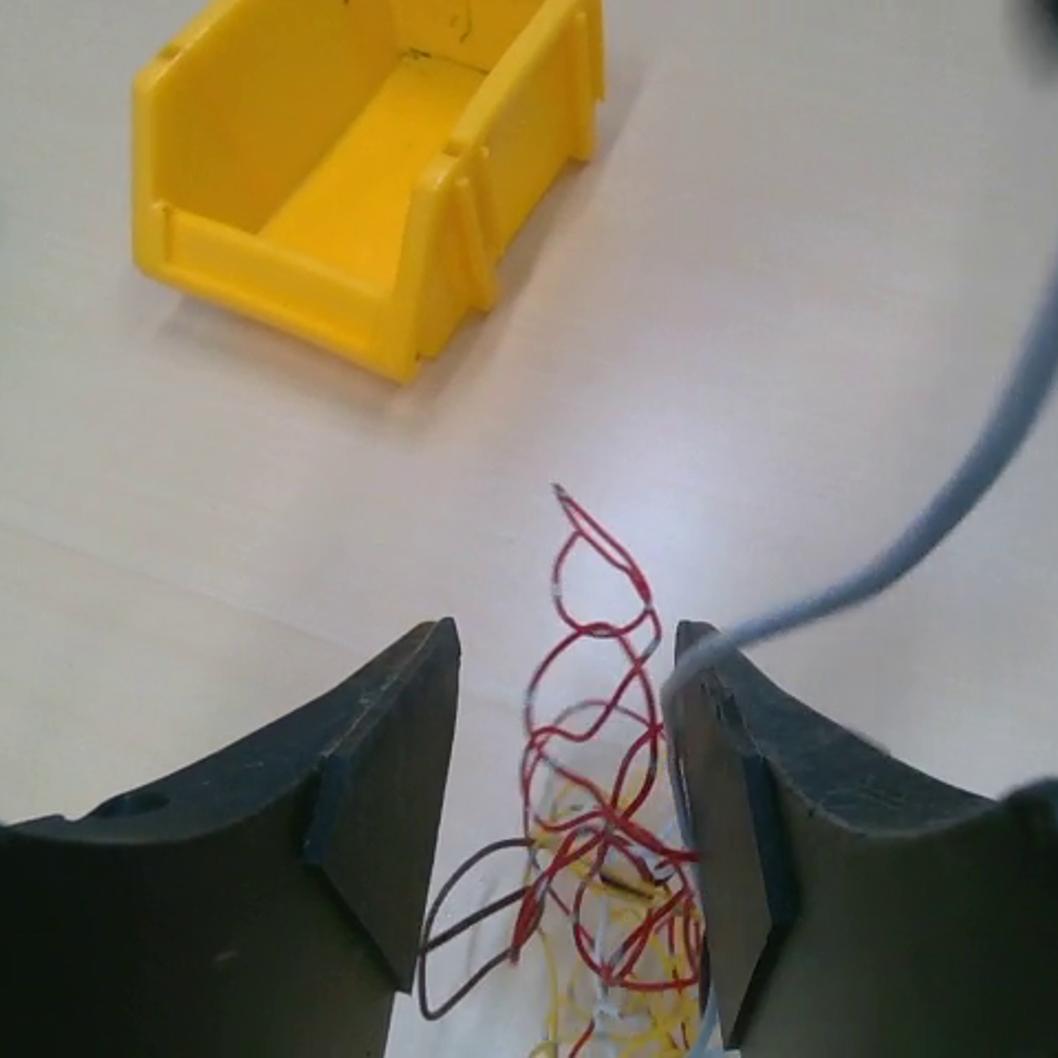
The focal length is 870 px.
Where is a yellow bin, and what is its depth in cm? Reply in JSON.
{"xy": [344, 159], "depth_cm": 37.5}
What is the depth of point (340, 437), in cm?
32.0
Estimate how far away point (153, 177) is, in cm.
30.0
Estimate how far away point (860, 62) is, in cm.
40.1
